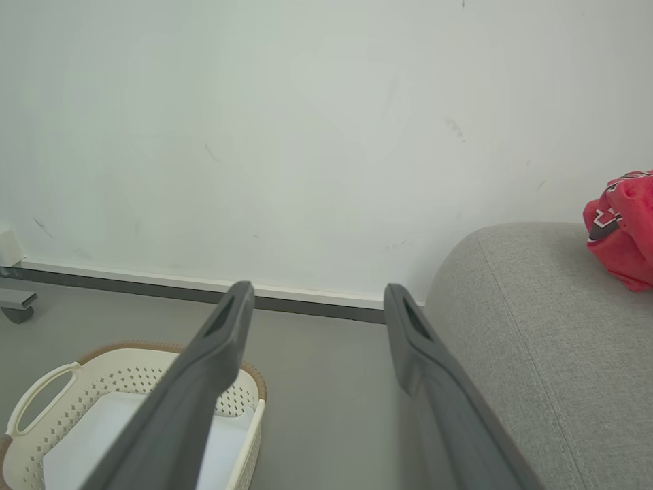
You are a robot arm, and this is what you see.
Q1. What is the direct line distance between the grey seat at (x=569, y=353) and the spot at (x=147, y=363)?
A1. ~54.3cm

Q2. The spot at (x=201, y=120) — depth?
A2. ~58.9cm

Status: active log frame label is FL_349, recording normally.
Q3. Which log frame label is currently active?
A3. The active log frame label is FL_349.

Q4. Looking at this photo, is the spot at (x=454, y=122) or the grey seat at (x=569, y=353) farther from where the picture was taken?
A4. the spot at (x=454, y=122)

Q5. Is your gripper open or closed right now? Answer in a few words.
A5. It is open.

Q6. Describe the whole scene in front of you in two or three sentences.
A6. I see a room with a scuffed white wall and a grey floor, with my two gripper fingers reaching into view. A light perforated container sits on the floor at the lower left, with something flat and white inside it. On the right is a piece of grey fabric-covered furniture with a red patterned cloth item on top.

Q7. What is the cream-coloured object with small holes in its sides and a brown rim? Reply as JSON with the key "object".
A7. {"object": "basket"}

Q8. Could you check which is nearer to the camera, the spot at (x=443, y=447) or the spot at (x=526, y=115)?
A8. the spot at (x=443, y=447)

